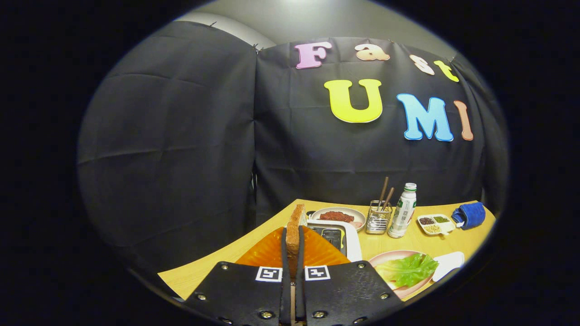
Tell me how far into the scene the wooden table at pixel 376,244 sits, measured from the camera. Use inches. That's 12.7 inches.
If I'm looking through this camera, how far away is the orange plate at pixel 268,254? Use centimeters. Somewhere near 8.5 centimeters.
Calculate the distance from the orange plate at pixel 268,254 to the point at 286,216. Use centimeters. About 52.6 centimeters, straight-line.
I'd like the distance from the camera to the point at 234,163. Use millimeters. About 726 millimeters from the camera.
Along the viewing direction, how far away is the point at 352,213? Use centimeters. Approximately 55.6 centimeters.
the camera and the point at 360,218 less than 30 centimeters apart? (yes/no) no
